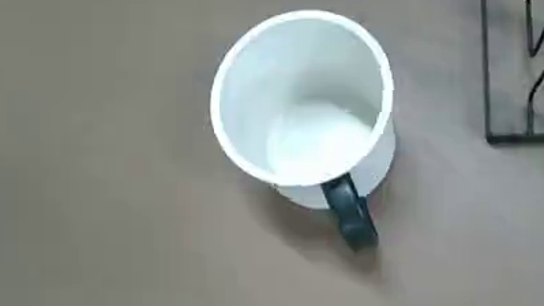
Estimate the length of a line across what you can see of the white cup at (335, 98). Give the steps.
True size ≈ 8.9 cm
Edges: (274, 187), (375, 41)
Size in pixels = √((375 - 274)² + (187 - 41)²) = 178 px
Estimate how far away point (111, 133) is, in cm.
38.0
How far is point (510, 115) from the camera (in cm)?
33.1
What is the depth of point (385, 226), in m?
0.33
